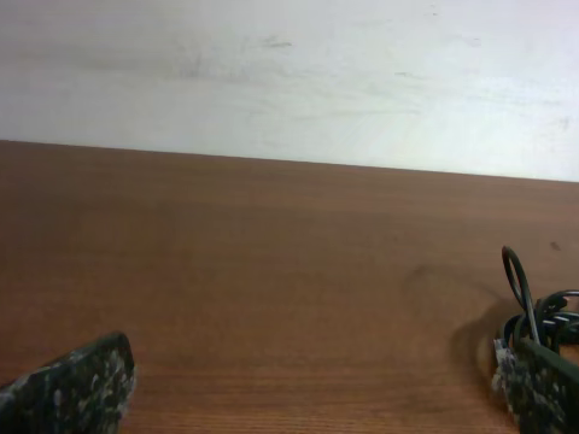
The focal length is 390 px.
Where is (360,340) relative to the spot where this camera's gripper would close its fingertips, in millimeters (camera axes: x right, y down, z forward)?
(49, 67, 220)

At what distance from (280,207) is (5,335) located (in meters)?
0.29

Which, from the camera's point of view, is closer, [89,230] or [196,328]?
[196,328]

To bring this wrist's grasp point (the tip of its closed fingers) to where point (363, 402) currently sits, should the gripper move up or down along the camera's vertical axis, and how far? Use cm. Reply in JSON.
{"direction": "down", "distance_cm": 9.5}

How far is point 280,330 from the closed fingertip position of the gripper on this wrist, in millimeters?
235

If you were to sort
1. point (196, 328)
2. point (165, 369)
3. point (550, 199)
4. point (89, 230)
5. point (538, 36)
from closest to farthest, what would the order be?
1. point (165, 369)
2. point (196, 328)
3. point (89, 230)
4. point (538, 36)
5. point (550, 199)

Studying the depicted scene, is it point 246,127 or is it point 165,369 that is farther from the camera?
point 246,127

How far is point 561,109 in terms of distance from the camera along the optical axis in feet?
1.83

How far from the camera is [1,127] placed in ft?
2.09

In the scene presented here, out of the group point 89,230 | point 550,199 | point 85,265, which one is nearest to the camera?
point 85,265

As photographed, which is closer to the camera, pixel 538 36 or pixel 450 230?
pixel 450 230

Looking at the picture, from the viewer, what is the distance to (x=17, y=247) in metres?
0.41

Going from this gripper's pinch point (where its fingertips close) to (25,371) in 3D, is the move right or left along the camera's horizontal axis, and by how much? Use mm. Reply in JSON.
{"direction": "left", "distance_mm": 190}

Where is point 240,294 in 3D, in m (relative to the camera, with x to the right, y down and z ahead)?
(-0.043, 0.070, 0.358)

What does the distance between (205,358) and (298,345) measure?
70 mm

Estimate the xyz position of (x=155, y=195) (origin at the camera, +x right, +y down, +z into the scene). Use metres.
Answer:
(-0.167, -0.027, 0.510)

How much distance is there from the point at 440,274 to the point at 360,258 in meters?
0.09

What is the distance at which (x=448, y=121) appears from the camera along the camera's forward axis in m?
0.58

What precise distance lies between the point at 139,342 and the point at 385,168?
44.6cm

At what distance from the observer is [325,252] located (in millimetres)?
418

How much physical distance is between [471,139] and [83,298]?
55.3 centimetres

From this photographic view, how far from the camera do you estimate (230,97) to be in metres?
0.59

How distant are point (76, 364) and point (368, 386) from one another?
0.794 feet

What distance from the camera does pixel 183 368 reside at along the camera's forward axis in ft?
0.95

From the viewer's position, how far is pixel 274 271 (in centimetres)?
38.8

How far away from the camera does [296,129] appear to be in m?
0.60

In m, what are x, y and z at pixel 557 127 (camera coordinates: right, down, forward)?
(0.419, -0.141, 0.570)
